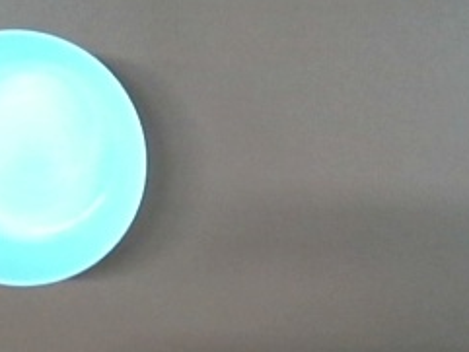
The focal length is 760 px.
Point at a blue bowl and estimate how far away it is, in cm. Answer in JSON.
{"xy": [20, 150], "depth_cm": 38.2}
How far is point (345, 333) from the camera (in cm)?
41.1
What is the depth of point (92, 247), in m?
0.37
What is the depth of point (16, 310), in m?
0.41
